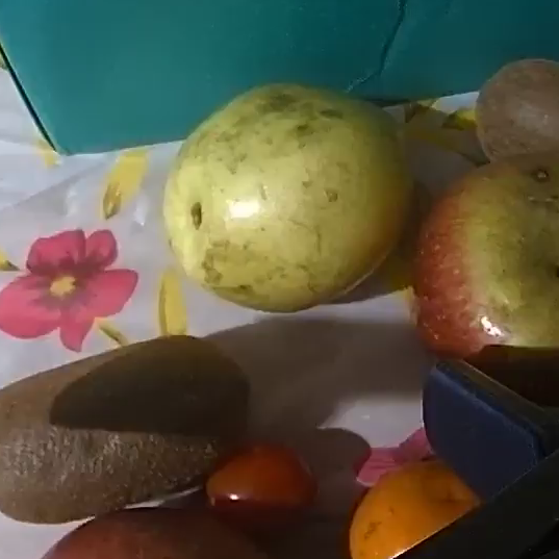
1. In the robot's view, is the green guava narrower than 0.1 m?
Yep.
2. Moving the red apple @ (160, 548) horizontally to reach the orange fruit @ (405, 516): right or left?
right
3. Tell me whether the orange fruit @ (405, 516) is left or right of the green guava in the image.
right
